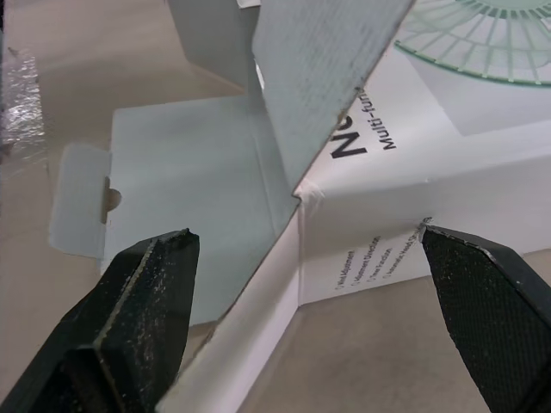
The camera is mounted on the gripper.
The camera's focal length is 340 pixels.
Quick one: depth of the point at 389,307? 13.4 centimeters
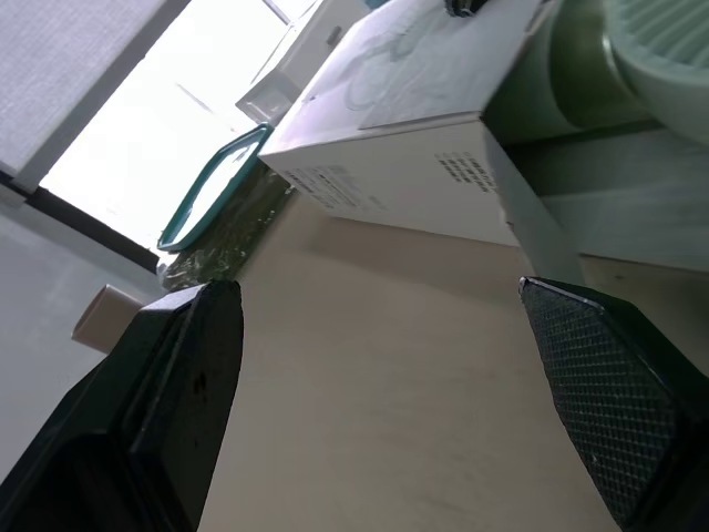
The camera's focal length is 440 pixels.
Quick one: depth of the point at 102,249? 72.7 centimeters
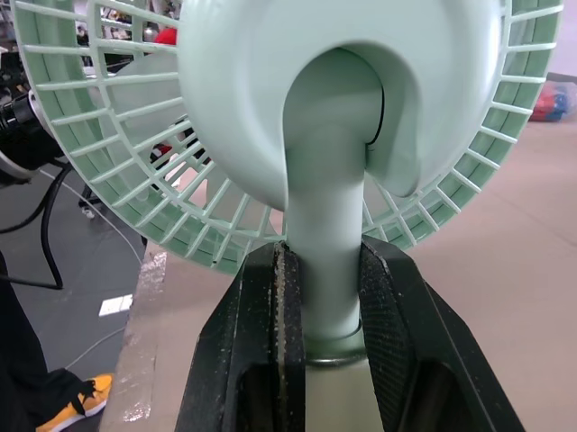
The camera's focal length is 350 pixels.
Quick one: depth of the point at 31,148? 28.7 centimeters
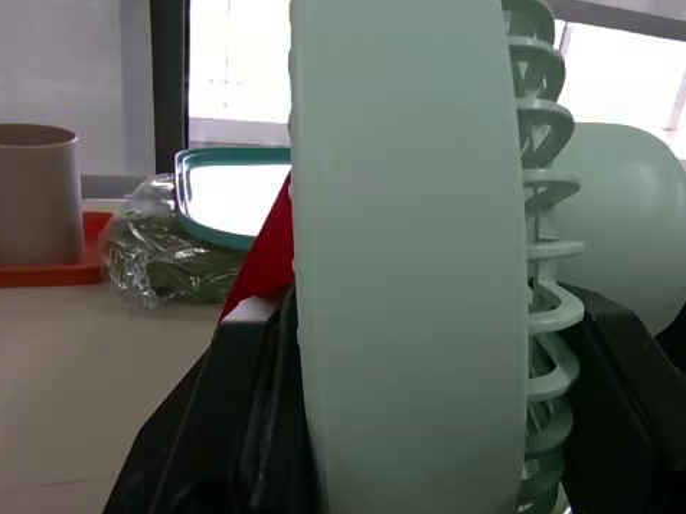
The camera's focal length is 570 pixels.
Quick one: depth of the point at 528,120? 6.7 centimeters
